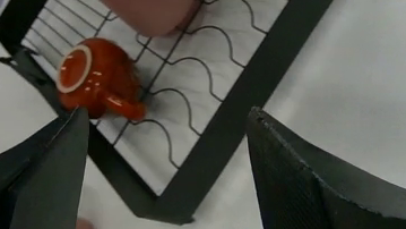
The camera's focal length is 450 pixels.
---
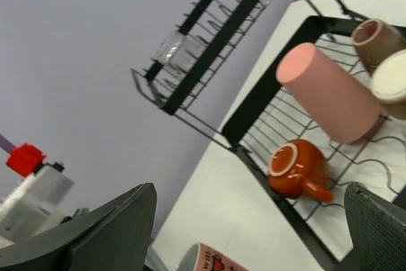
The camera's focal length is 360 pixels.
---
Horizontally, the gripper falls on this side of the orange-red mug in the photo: left
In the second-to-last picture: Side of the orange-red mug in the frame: left.
